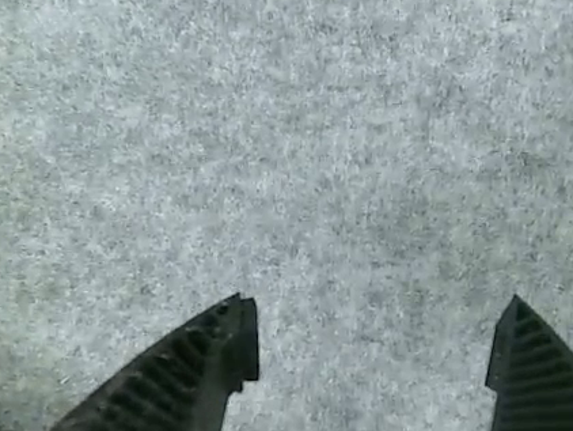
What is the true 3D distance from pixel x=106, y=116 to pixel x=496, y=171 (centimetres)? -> about 11.5 centimetres
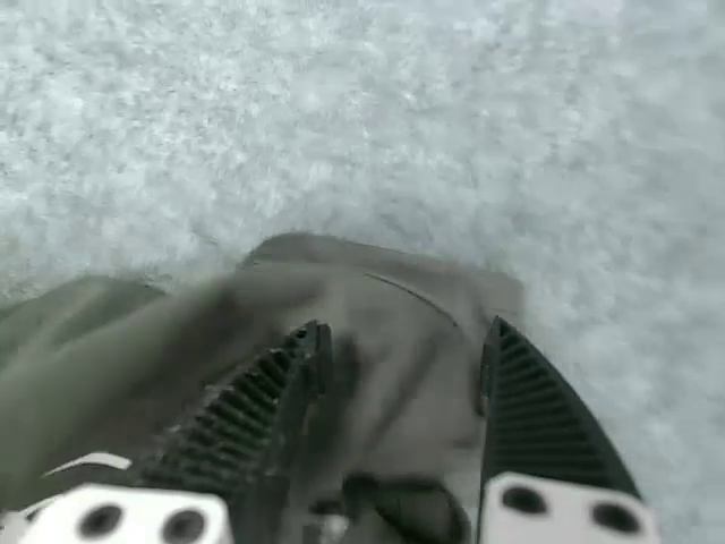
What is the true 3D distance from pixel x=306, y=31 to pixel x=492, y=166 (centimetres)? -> about 7.0 centimetres
